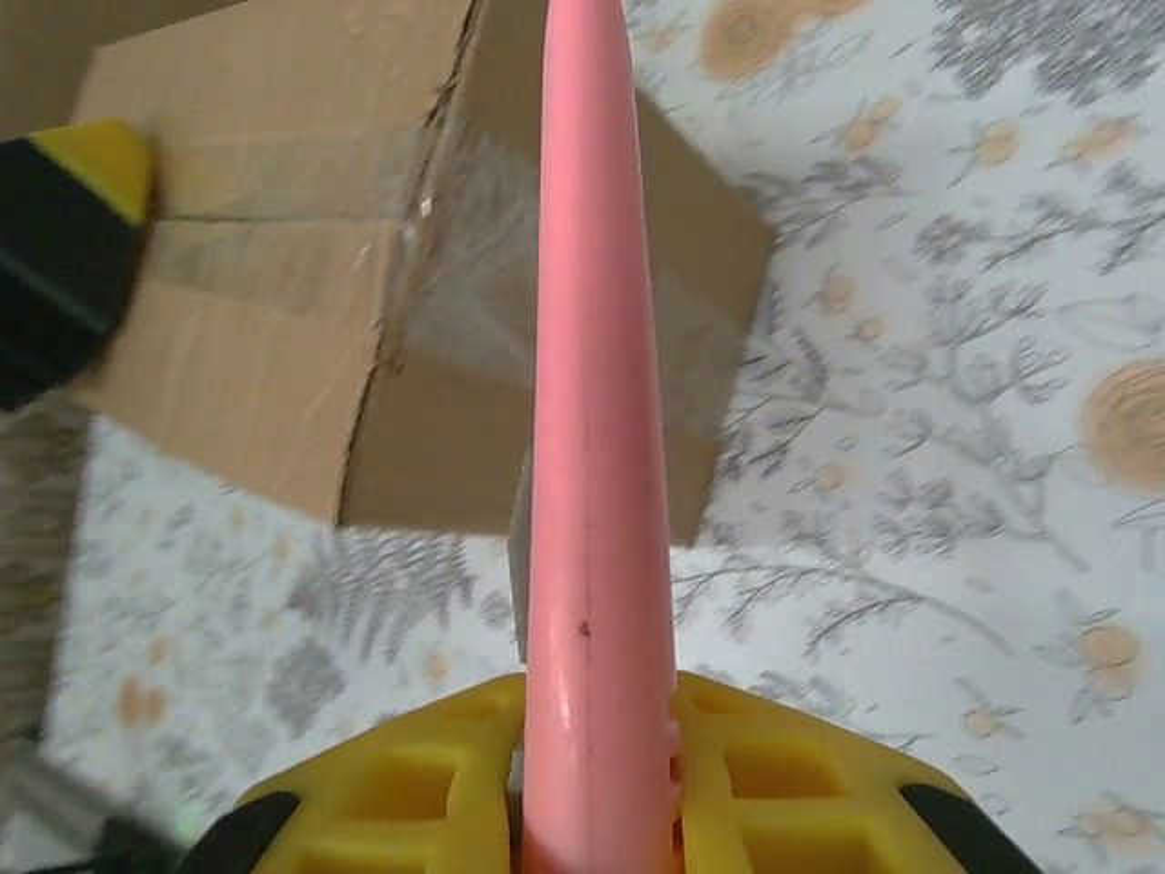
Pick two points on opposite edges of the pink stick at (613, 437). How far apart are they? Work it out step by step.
Real size ≈ 1.3 cm
Opposite edges: (535, 436), (661, 438)
Size in pixels = sqrt((661 - 535)^2 + (438 - 436)^2) = 126 px
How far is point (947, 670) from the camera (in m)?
0.224
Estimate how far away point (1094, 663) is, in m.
0.203
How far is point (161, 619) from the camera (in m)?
0.523
